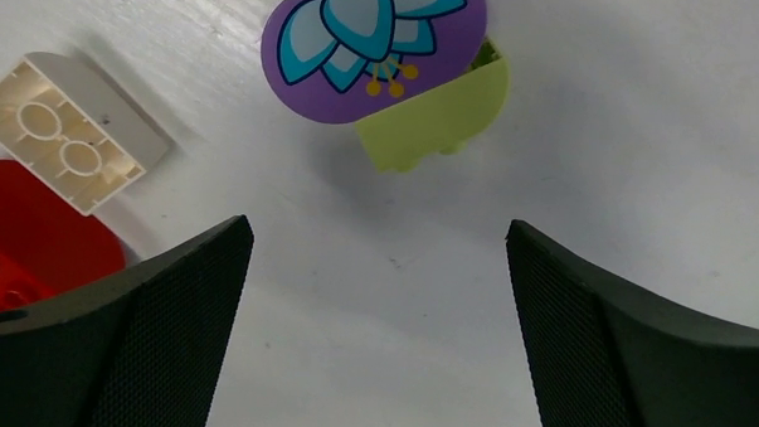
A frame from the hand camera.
After swapping the red brick seen at (39, 241) with the yellow-green brick seen at (429, 121), is the yellow-green brick seen at (429, 121) on the right or left side of the red brick seen at (39, 241), as seen by the camera?
A. right
B. left
B

If this photo were rotated a quarter turn anticlockwise, which part would the red brick seen at (39, 241) end up in, top or bottom?
A. top
B. bottom
B

